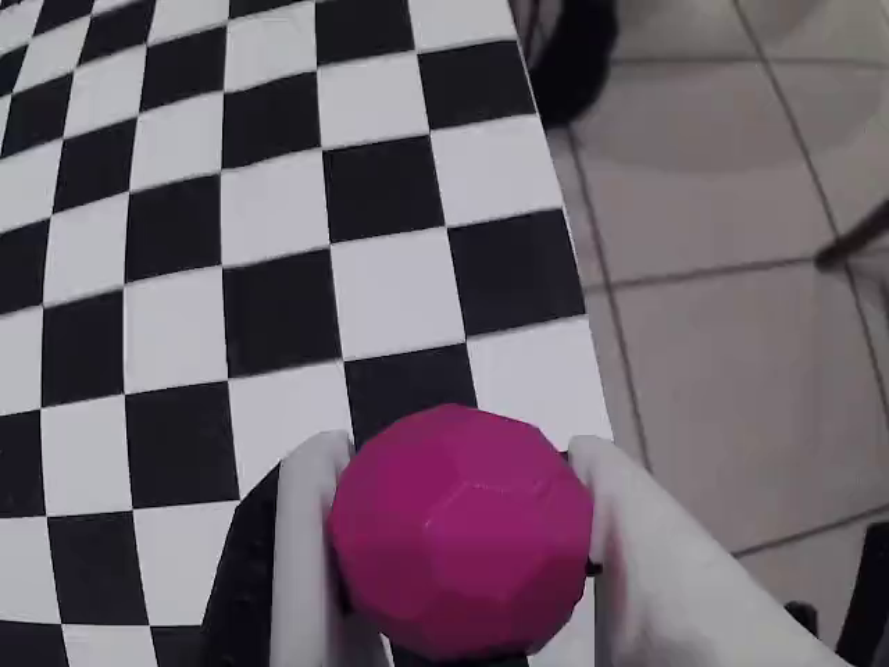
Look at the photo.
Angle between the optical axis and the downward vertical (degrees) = 20
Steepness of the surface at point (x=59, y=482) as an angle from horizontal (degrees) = 0
